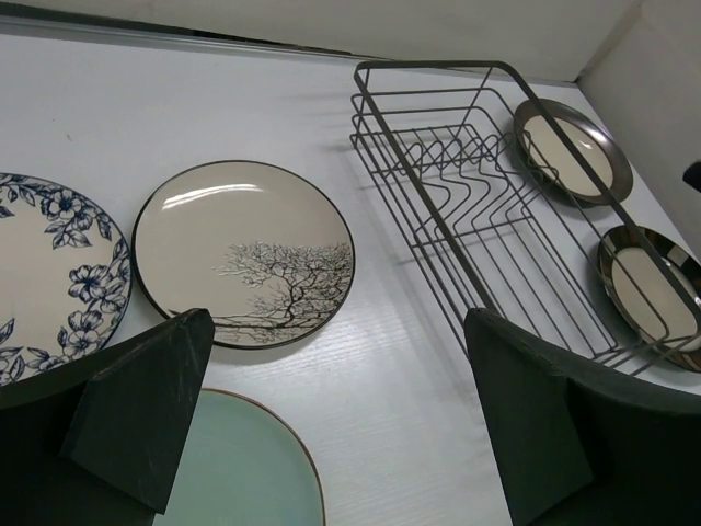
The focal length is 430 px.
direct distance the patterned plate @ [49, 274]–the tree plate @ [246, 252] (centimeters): 16.8
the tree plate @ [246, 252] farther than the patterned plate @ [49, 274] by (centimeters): 7.3
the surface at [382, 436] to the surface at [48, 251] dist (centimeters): 33.6
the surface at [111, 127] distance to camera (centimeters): 45.5
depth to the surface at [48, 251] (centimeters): 36.7
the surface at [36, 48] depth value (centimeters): 47.5
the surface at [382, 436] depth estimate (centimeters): 38.8
